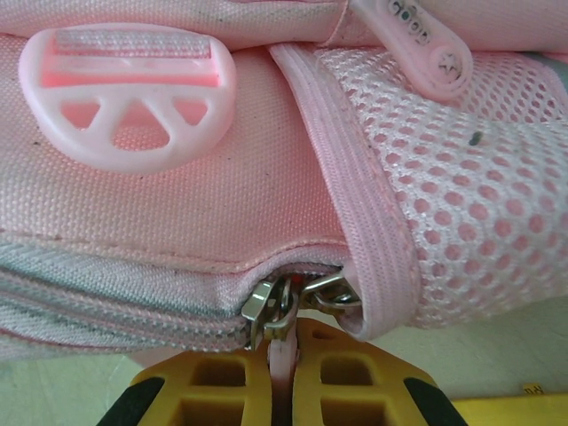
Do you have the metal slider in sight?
yes
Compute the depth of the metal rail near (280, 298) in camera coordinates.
metal rail not found
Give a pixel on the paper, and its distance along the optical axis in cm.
paper not found
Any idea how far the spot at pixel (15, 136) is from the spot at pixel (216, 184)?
3.7 centimeters
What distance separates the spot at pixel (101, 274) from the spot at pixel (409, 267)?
5.7 centimeters
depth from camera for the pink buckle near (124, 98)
6.5 centimeters
